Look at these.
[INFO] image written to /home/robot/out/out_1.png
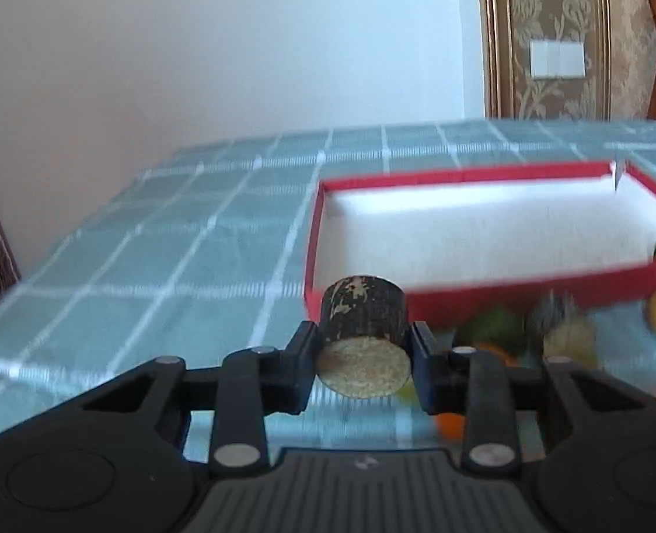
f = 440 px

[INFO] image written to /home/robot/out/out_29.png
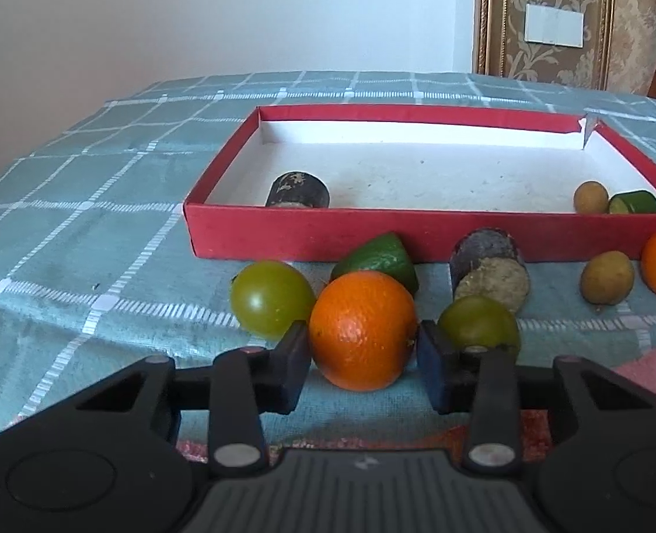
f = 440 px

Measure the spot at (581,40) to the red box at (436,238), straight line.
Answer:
Approx. 962 millimeters.
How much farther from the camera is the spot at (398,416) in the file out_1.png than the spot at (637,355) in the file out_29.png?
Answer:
46 millimeters.
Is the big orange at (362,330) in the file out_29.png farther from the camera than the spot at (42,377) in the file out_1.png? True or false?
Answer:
False.
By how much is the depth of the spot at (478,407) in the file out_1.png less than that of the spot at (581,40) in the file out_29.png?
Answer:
730 millimeters.
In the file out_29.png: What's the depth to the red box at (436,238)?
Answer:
Approx. 208 millimeters.
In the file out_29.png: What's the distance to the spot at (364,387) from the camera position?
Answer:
Approx. 141 millimeters.
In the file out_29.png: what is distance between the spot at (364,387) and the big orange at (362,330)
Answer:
Approx. 22 millimeters.
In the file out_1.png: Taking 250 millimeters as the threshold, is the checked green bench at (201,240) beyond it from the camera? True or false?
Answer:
True.
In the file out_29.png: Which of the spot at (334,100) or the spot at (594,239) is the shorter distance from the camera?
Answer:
The spot at (594,239).
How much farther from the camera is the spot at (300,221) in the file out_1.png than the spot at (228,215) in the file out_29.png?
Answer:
202 millimeters.
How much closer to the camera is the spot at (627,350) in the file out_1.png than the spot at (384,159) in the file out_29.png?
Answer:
129 millimeters.
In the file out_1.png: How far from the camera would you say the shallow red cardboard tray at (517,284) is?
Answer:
Approx. 223 millimeters.
